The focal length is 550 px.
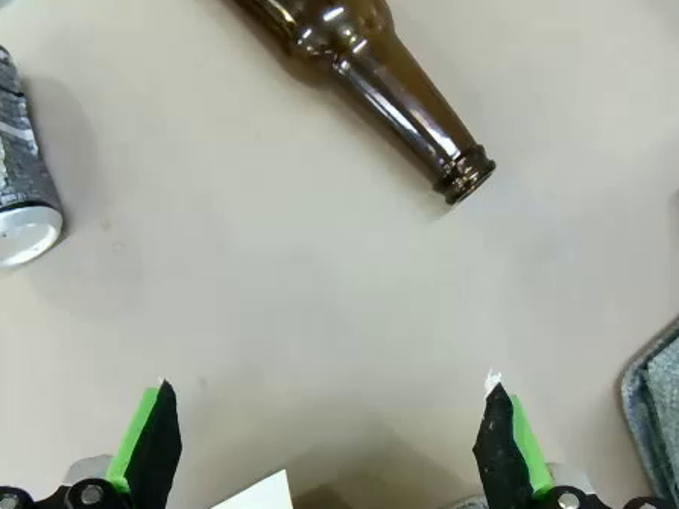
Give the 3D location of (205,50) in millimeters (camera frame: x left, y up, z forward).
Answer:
(66, 104, 262)

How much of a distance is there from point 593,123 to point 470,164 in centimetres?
8.4

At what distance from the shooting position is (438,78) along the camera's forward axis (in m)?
0.251

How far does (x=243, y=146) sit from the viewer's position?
0.254 metres

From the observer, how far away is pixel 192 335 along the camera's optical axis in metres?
0.245

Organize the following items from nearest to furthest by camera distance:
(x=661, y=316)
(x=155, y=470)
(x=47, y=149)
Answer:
1. (x=155, y=470)
2. (x=661, y=316)
3. (x=47, y=149)

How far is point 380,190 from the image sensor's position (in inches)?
9.71

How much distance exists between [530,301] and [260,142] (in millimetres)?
144

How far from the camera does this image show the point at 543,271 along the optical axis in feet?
0.778

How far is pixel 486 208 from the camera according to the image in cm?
24.2

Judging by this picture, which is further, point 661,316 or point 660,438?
point 661,316

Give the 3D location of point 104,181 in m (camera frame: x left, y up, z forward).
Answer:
(0.117, 0.037, 0.257)

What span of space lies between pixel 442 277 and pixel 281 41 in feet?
0.404

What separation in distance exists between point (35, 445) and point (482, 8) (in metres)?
0.321

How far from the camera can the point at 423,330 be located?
238 millimetres

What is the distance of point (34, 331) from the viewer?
0.251 m

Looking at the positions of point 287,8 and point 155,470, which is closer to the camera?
point 155,470

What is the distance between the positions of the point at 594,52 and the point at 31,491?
0.371m

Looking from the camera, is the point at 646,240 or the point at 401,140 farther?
the point at 646,240

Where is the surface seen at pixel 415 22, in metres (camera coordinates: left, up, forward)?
(-0.039, 0.115, 0.256)

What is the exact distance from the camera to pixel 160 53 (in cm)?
26.4

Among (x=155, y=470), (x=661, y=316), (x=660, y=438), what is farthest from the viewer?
(x=661, y=316)

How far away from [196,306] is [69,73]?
0.151 meters
